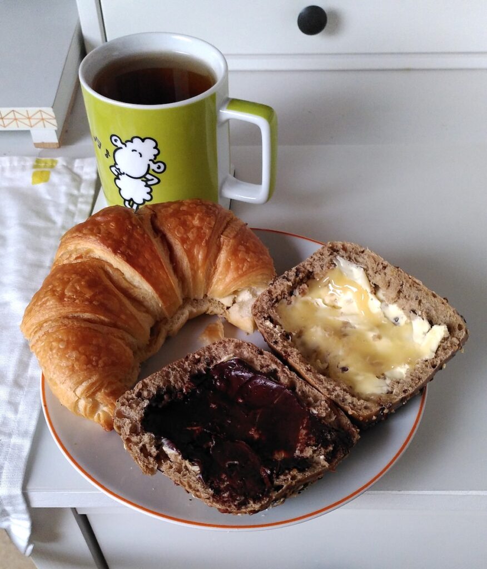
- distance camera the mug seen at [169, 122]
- 0.482 metres
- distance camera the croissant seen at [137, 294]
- 0.474 metres
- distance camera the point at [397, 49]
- 0.641 metres
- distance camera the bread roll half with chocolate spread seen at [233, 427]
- 0.416 metres
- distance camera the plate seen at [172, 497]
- 0.418 metres
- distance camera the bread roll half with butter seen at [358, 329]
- 0.459 metres
